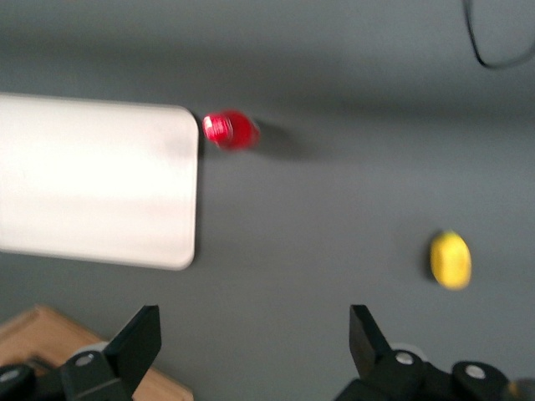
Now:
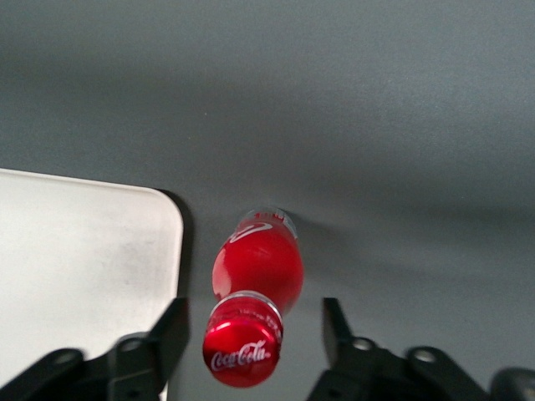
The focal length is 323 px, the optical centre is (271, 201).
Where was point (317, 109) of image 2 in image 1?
[266, 58]
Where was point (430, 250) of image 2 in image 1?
[335, 136]
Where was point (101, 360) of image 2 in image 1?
on the gripper
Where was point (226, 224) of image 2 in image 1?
hidden
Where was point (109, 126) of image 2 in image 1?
[154, 73]
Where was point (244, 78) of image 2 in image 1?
[226, 42]
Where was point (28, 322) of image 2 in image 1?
[116, 185]
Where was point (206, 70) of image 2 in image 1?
[205, 39]
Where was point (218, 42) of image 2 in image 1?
[211, 23]
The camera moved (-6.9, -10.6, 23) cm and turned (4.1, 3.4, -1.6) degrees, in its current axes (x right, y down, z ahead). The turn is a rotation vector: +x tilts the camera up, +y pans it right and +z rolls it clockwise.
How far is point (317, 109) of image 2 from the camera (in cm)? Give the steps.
In image 1: (266, 58)
Lens distortion: small
Corrected for the turn = (266, 58) rotated by (-4.1, -3.4, 1.6) degrees = (251, 84)
Shift in x = 251 - 317 = -66 px
Pixels from centre = 251 - 271 = -20 px
Depth = (focal length * move right - pixels from centre * move ahead) / shift = (323 * (-6.9) - (-20) * 23) / (-66) = (-2228.7 - (-460)) / (-66) = -1768.7 / (-66) = 26.8 cm
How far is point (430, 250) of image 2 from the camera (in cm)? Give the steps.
In image 1: (335, 136)
Lens distortion: small
Corrected for the turn = (335, 136) rotated by (-4.1, -3.4, 1.6) degrees = (316, 162)
Shift in x = 316 - 430 = -114 px
Pixels from centre = 316 - 271 = 45 px
Depth = (focal length * move right - pixels from centre * move ahead) / shift = (323 * (-6.9) - 45 * 23) / (-114) = (-2228.7 - 1035) / (-114) = -3263.7 / (-114) = 28.6 cm
